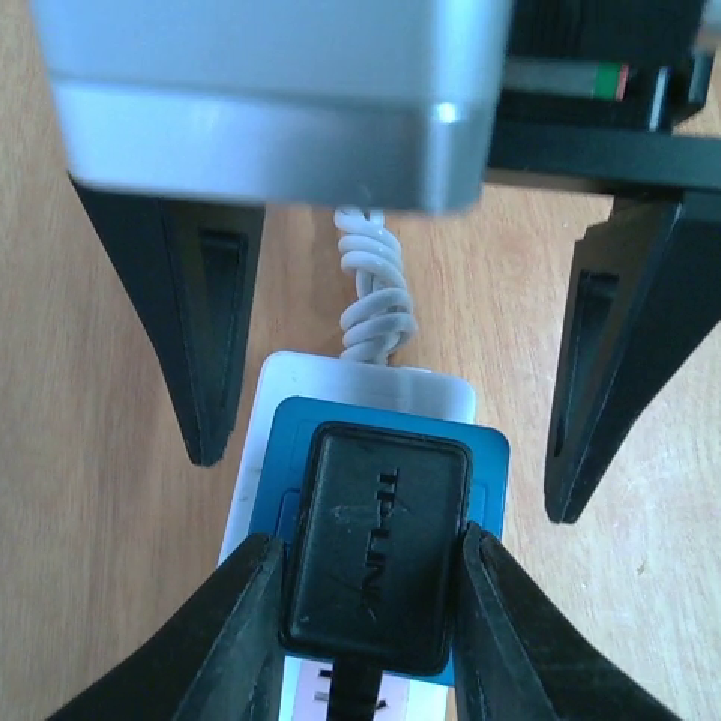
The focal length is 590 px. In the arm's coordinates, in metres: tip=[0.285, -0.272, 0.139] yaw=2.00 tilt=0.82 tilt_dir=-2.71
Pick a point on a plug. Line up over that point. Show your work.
Plug: at (374, 549)
Going straight down, the gripper lands at: (370, 564)
Offset right in the image ≈ 0.001 m
Offset up in the image ≈ 0.002 m
Image right, in the arm's axes = (cos(yaw), sin(yaw)) = (cos(2.00), sin(2.00)) = (-0.416, 0.909)
Image up, in the arm's axes = (-sin(yaw), cos(yaw)) = (-0.909, -0.416)
Move = offset right × image right + offset up × image up = 0.001 × (-0.416, 0.909) + 0.002 × (-0.909, -0.416) = (-0.002, 0.000) m
New position = tip + move = (0.285, -0.272) + (-0.002, 0.000) = (0.283, -0.272) m
Length of the move = √((-0.002)² + 0.000²) = 0.002 m
Lined up before moving (within 0.02 m)? 0.002 < 0.02, so yes
